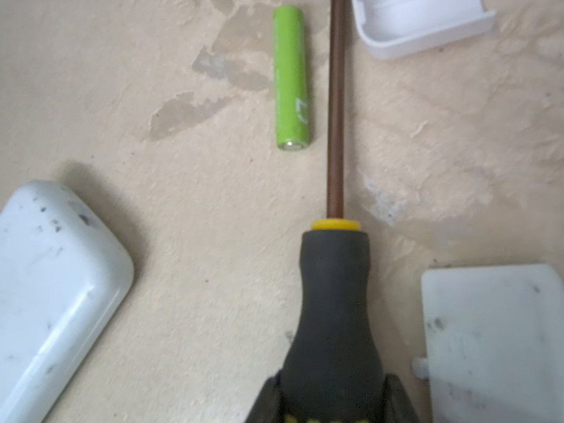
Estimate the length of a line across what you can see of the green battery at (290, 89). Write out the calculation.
Physical size ~ 4.4 cm
Opposite edges: (287, 5), (293, 150)
Size in pixels = sqrt((293 - 287)**2 + (150 - 5)**2) = 145 px
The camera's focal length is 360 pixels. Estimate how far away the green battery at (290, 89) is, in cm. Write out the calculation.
Depth = focal length * physical size / size in pixels = 360 * 4.4 / 145 = 10.9 cm
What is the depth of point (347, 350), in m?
0.08
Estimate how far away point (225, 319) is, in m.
0.12
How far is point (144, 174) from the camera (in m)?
0.13
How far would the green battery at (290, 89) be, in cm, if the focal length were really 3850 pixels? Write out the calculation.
Depth = focal length * physical size / size in pixels = 3850 * 4.4 / 145 = 116.8 cm
